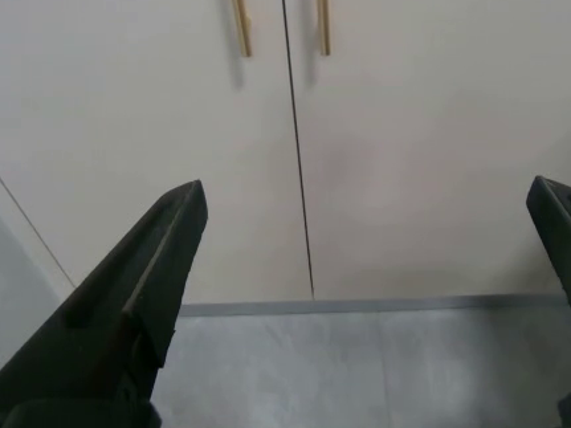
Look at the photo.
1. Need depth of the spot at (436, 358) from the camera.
Its depth is about 31.2 inches.
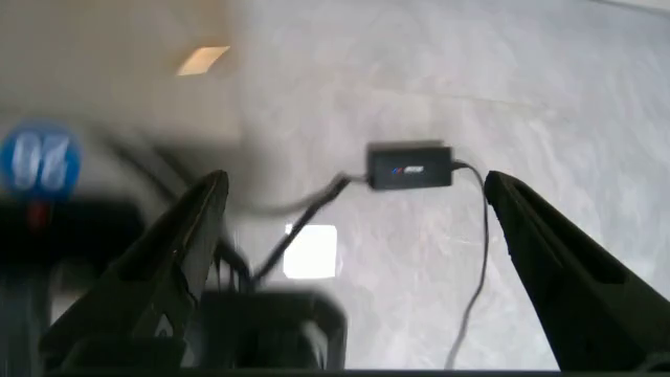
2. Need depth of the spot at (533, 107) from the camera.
Its depth is about 38.9 inches.
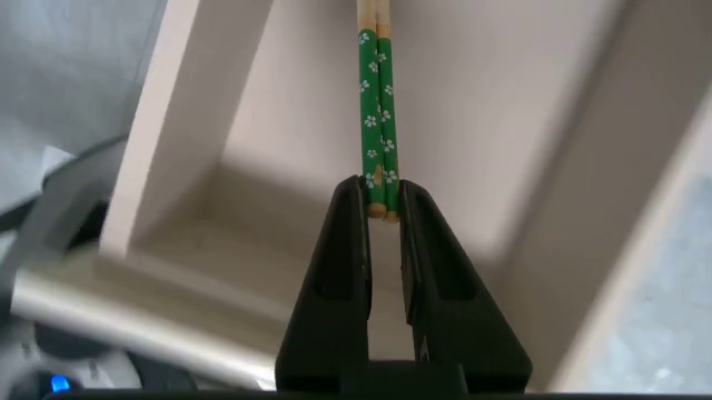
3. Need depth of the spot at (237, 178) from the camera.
Its depth is about 14.7 inches.
